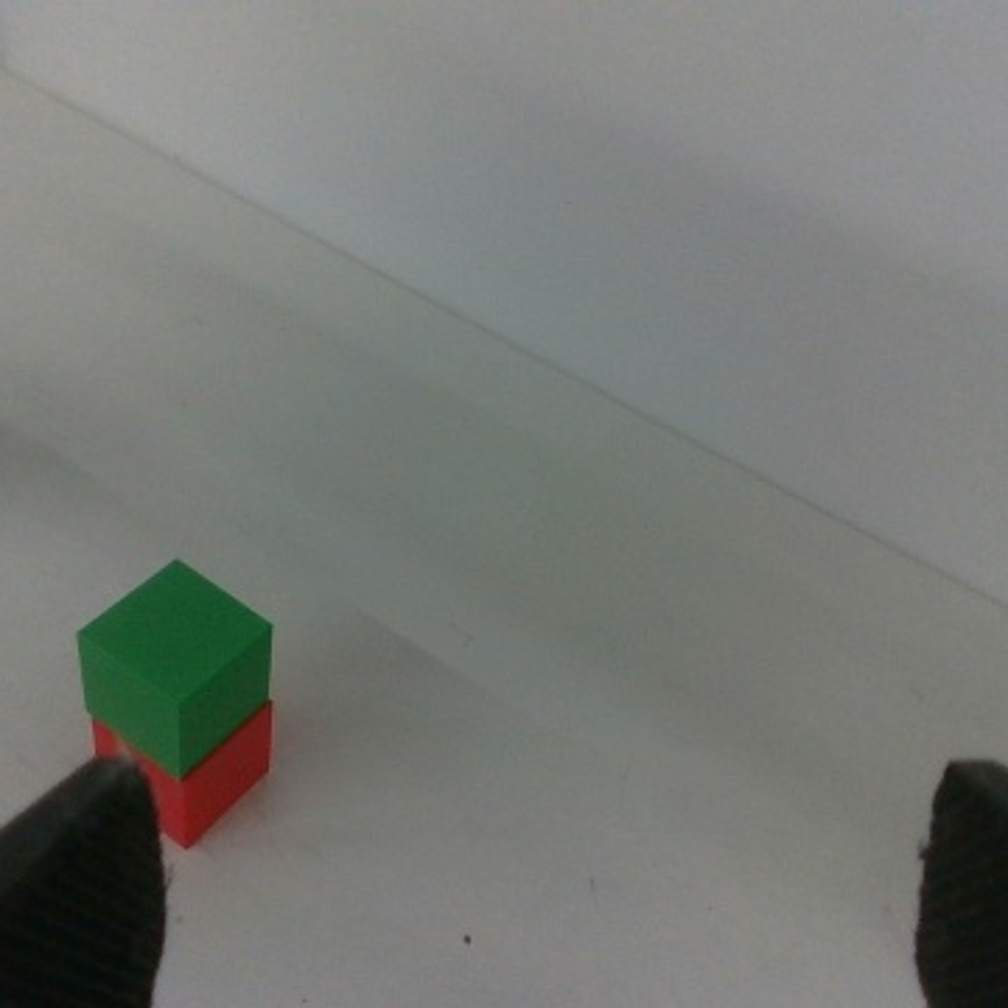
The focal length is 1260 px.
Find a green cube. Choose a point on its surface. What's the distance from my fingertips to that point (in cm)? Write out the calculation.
Where the fingertips would meet: at (541, 851), depth ≈ 11.9 cm
Green cube: at (175, 653), depth ≈ 46.3 cm
Forward = object depth − fingertip depth = 46.3 − 11.9 = 34.4 cm
Right of the fingertips ≈ -11.3 cm
Down from the fingertips ≈ 2.0 cm
Distance = √(forward² + right² + down²) = √(34.4² + (-11.3)² + 2.0²) = 36.3 cm
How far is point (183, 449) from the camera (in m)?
0.675
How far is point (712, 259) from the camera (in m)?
0.682
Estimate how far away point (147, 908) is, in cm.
11.3
